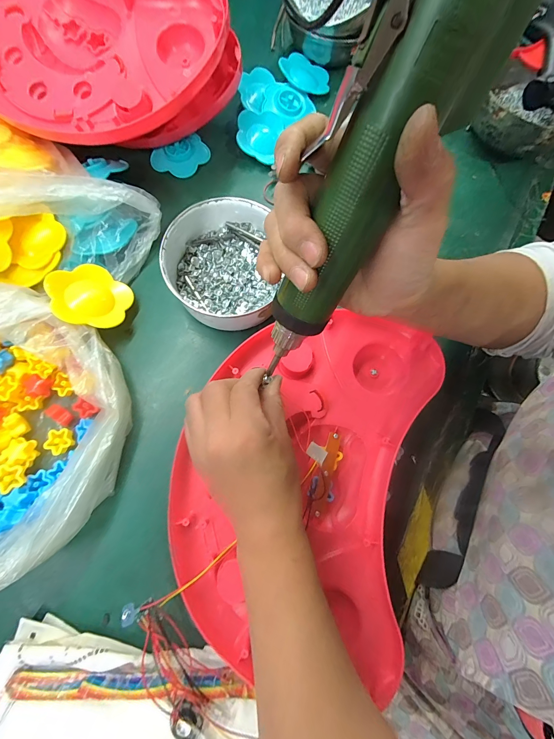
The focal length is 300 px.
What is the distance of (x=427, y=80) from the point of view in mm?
116

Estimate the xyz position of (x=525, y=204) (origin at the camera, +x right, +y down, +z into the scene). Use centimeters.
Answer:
(34.8, -23.2, 41.6)

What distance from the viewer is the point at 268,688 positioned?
0.608 ft

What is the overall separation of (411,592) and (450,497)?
3.98 inches

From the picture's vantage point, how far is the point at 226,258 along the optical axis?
37.1cm

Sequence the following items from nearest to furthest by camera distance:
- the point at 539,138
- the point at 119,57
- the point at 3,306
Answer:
the point at 3,306
the point at 119,57
the point at 539,138

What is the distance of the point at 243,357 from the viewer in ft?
0.990

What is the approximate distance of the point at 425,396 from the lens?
29.6cm

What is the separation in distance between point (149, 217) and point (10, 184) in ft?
0.408

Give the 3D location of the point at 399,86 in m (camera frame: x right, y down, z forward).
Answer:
(0.049, -0.114, 0.120)

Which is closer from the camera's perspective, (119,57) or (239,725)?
(239,725)

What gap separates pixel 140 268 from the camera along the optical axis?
366 mm

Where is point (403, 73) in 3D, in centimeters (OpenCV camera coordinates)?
(5.0, -11.8, 11.8)

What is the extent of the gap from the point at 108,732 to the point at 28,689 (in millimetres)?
75

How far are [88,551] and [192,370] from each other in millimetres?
206

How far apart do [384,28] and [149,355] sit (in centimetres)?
31.9

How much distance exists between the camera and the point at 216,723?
0.248 meters

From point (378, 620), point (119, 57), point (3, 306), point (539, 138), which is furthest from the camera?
point (539, 138)

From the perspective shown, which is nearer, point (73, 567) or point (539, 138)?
point (73, 567)

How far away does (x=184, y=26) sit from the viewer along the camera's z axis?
1.096 ft

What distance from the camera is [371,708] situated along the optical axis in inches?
7.58

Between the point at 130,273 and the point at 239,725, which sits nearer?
the point at 239,725

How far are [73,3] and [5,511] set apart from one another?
21.50 inches
